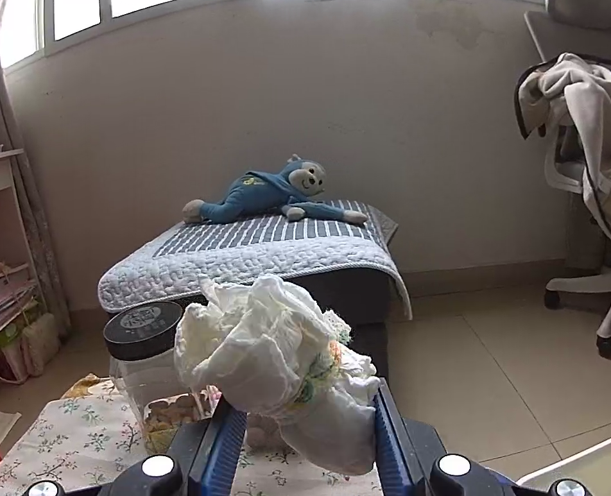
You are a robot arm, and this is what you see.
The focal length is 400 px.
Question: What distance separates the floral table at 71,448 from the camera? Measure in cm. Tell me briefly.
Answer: Maybe 40.6 cm.

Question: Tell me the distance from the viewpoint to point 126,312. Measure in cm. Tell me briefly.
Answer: About 41.7 cm from the camera.

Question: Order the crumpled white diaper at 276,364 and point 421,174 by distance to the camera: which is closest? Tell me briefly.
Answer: The crumpled white diaper at 276,364.

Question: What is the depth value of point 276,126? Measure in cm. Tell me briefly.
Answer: Roughly 119.1 cm from the viewpoint.

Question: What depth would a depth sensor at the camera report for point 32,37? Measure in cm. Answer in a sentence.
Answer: Point 32,37 sits about 109.3 cm away.

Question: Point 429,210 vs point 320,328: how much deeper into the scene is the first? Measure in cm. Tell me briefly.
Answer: About 116.3 cm further away.

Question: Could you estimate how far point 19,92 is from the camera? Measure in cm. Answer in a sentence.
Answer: That's 111.0 cm.

